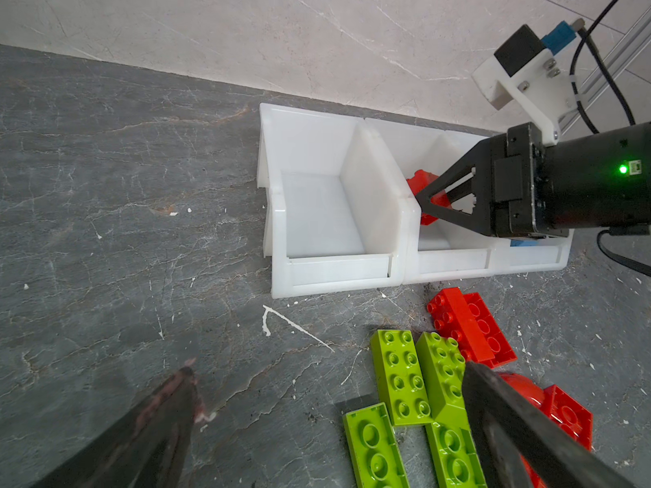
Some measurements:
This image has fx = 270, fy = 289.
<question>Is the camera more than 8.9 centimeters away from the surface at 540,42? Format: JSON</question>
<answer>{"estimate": true}</answer>
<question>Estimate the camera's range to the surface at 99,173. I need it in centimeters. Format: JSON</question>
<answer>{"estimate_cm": 27.5}</answer>
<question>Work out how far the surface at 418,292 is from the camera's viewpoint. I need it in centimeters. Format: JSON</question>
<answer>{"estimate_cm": 29.0}</answer>
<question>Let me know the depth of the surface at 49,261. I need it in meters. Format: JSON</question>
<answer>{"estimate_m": 0.217}</answer>
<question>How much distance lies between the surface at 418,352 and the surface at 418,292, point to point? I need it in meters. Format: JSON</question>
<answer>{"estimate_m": 0.067}</answer>
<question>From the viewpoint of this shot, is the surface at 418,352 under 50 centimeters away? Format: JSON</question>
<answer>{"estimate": true}</answer>
